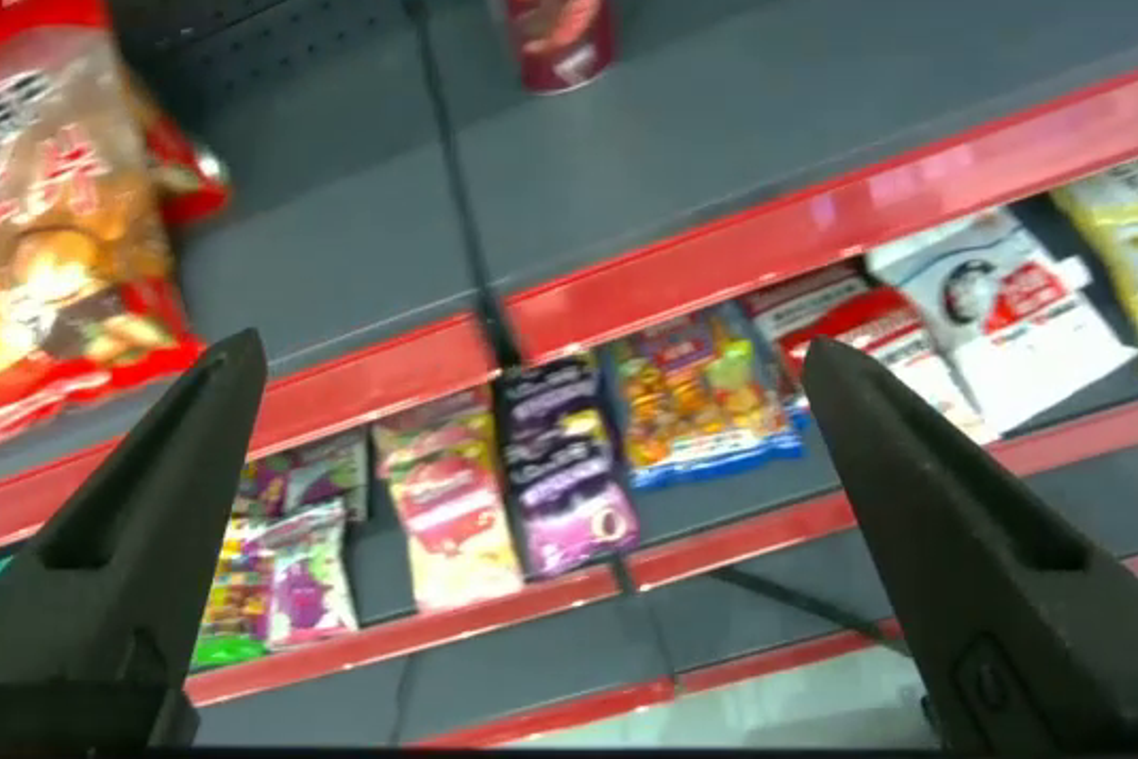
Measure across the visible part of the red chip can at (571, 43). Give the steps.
Real span ≈ 5.8 cm
Opposite edges: (513, 43), (613, 43)
Span in the image = 613 - 513 = 100 px
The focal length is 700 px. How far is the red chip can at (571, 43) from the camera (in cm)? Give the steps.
Depth = focal length × real span / span in the image = 700 × 5.8 / 100 = 40.6 cm
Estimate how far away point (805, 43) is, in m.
0.372
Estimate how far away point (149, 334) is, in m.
0.389
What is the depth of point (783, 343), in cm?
71.0
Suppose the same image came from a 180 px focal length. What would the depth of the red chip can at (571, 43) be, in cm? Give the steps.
Depth = focal length × real span / span in the image = 180 × 5.8 / 100 = 10.4 cm
